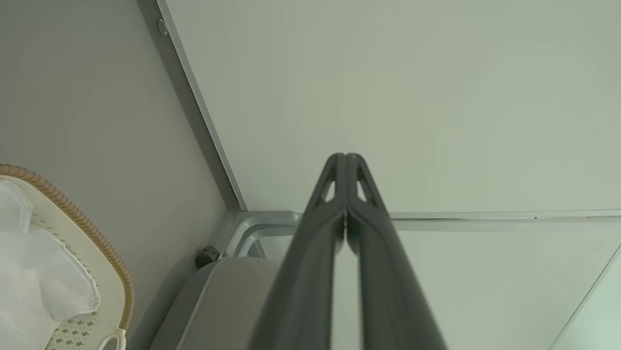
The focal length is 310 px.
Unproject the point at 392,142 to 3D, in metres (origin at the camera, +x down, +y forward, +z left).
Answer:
(-0.079, 0.723, -0.202)

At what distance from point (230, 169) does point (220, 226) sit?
8.32 inches

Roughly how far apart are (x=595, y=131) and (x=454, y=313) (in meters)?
0.834

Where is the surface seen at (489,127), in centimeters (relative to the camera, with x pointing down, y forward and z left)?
(-10.8, 64.7, -40.7)

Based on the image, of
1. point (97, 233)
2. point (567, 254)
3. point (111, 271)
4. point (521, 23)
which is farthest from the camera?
point (567, 254)

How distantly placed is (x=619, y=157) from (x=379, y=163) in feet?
1.851

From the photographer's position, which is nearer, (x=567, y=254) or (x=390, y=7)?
(x=390, y=7)

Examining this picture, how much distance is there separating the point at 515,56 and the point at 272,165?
2.032 feet

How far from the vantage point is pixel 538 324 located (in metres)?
1.114

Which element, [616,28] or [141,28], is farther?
[141,28]

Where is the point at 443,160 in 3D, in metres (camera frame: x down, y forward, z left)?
(-0.037, 0.730, -0.332)

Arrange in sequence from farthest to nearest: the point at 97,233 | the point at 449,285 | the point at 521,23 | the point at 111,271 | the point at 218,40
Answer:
the point at 449,285, the point at 218,40, the point at 521,23, the point at 111,271, the point at 97,233

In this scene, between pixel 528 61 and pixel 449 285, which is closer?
pixel 528 61

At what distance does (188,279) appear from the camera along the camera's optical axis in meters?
0.766

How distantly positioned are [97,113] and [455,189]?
2.683 feet

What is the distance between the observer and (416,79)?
0.606 metres

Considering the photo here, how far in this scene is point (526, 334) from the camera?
117.4 cm

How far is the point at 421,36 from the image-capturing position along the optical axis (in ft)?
1.796

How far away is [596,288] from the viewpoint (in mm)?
922

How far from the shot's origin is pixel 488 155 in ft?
2.282

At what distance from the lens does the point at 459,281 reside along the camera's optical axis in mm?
1020

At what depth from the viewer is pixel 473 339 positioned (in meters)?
1.257

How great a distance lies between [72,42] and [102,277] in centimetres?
38.2
